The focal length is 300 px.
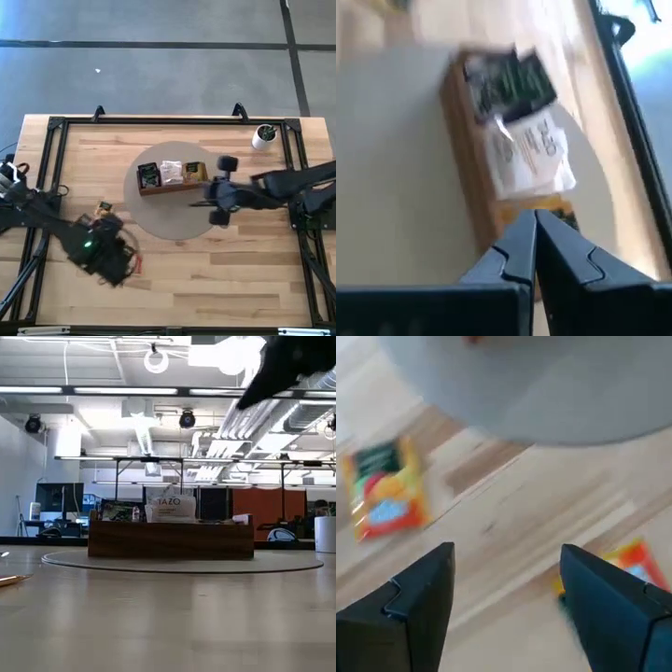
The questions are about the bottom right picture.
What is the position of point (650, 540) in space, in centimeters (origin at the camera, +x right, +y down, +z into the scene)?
(10.9, 2.7, 23.0)

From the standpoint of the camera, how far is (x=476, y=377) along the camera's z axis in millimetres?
253

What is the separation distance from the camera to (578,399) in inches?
9.65

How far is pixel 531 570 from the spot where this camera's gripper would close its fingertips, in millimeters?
130

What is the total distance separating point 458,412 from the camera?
0.825ft

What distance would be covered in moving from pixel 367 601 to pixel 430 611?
0.016m

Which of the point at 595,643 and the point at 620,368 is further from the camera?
the point at 620,368

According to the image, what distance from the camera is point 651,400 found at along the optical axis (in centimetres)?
24.1

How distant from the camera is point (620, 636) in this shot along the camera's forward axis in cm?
7.1

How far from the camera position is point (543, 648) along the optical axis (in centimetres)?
22.8

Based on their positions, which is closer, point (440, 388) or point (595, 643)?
point (595, 643)

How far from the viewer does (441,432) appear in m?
0.251

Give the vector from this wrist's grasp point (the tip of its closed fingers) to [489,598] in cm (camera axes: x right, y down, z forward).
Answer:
(-1.5, 5.4, 12.5)

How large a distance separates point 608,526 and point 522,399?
0.398ft

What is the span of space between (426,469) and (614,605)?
204mm

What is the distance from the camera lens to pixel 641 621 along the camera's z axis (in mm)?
64

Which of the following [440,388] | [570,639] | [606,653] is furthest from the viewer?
[440,388]

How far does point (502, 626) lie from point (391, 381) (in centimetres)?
22.6

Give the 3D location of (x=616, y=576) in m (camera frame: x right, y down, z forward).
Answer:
(0.030, 0.019, 0.081)

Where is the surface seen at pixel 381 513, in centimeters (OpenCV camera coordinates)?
(-10.3, 0.8, 24.8)

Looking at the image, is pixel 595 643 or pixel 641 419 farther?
pixel 641 419

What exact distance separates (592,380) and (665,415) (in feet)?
0.205

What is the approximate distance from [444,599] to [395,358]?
24.7cm

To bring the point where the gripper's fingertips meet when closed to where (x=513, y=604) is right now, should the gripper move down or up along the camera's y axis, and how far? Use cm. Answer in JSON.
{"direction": "down", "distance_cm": 5.7}

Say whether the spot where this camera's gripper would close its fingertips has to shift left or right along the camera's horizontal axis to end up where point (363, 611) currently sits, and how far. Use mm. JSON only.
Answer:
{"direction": "left", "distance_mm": 31}

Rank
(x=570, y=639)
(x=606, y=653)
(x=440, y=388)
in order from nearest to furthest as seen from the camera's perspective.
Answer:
(x=606, y=653), (x=570, y=639), (x=440, y=388)

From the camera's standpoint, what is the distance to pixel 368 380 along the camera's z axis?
0.856 feet
